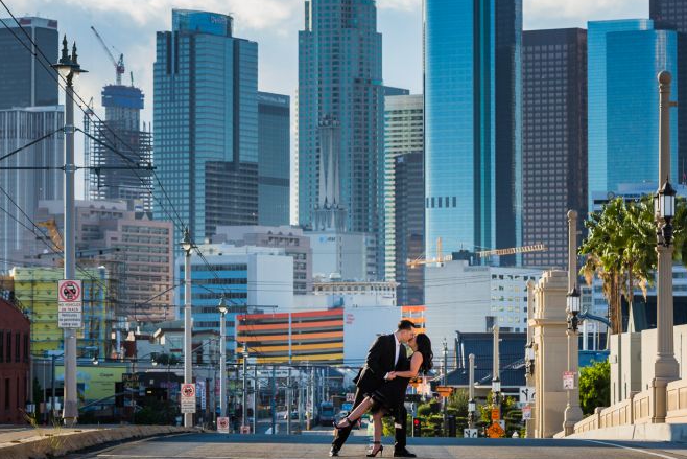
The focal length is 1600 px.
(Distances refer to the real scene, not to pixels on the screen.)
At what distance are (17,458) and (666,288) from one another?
73.5 ft

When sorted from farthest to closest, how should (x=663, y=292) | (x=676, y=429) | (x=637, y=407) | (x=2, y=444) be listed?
(x=637, y=407)
(x=663, y=292)
(x=676, y=429)
(x=2, y=444)

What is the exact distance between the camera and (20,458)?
20087 millimetres

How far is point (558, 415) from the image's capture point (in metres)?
66.0

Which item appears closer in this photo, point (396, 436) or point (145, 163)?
point (396, 436)

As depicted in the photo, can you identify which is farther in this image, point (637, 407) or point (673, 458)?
point (637, 407)

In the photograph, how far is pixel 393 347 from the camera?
20.7 metres

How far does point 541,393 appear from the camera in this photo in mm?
66522

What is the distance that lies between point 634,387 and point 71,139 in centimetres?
4218

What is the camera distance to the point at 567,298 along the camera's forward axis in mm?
61302

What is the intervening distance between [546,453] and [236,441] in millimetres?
6960

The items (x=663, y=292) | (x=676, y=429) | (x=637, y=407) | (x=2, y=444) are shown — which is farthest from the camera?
(x=637, y=407)

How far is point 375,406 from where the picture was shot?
2062 cm

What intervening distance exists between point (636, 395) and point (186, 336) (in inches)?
911

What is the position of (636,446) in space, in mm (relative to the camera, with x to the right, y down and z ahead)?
(4902, 3636, 26647)

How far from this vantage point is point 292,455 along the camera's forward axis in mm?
21941

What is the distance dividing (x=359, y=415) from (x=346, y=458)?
99cm

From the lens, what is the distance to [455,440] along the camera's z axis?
28.2 m

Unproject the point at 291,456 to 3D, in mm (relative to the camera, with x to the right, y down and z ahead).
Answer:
(-696, 3056, 21597)

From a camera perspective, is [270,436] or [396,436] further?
[270,436]

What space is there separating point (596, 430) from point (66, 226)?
22649 mm

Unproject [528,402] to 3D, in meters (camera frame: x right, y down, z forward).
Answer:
(8.09, 7.52, 69.60)

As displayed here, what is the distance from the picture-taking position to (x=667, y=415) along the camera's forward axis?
42696 mm
